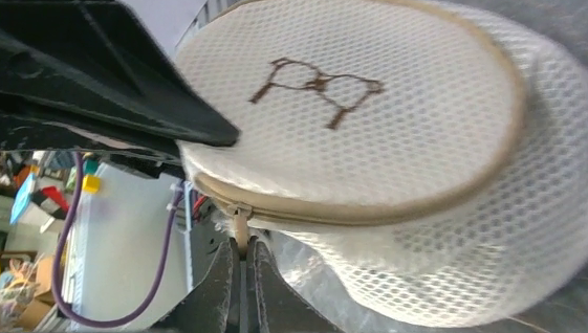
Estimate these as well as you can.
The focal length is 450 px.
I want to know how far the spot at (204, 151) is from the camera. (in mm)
Roughly 170 millimeters.
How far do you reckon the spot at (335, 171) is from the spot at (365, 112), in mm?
About 32 millimeters apart.
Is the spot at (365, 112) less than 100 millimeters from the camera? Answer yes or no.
no
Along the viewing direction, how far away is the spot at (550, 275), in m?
That's 0.191 meters.
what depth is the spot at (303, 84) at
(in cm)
Somewhere near 19.4 centimeters.
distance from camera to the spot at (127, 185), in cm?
Maybe 70.2 centimeters.
